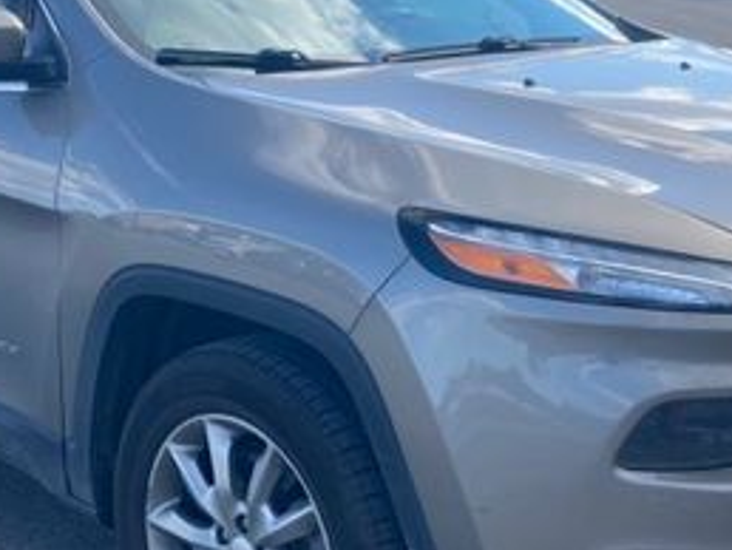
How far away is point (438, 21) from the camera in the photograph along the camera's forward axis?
4122mm

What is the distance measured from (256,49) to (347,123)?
62cm

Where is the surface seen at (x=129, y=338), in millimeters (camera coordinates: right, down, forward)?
(-517, 139, 3420)

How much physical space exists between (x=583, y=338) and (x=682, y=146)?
0.63 metres

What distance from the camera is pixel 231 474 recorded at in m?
3.20

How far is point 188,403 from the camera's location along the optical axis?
319 centimetres

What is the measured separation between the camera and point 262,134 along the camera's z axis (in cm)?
314

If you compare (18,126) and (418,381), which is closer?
(418,381)

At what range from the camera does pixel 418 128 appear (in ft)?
10.1

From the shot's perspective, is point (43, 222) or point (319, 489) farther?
point (43, 222)

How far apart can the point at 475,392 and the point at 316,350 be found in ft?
1.28

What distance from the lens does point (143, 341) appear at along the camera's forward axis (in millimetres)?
3440

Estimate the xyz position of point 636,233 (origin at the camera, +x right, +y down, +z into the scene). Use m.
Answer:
(0.46, -0.07, 2.72)

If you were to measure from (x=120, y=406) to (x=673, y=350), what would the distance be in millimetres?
1388

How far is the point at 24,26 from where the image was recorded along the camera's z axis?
3.58 m

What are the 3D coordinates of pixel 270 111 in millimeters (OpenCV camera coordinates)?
(-192, -329, 3177)

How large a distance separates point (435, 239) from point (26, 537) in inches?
82.5

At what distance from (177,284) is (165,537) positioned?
0.57m

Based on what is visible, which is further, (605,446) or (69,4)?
(69,4)

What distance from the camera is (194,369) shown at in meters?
3.16

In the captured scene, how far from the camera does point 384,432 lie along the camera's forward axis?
9.28ft
